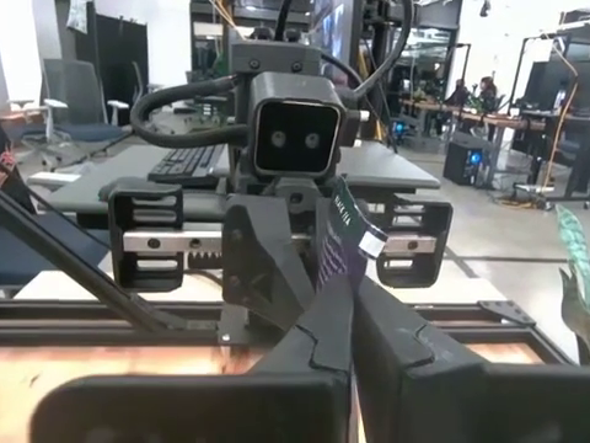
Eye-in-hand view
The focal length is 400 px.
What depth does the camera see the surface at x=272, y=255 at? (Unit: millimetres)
The camera is 175 mm from the surface at x=272, y=255.
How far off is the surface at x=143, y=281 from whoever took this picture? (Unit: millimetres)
The camera is 211 mm from the surface at x=143, y=281.
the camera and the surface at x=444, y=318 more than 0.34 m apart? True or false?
True.
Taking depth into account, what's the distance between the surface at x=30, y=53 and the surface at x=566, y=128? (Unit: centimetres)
555.3 cm
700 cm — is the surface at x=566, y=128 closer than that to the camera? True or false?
True.
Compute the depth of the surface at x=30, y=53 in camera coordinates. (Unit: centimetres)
Approximately 408.7 cm.
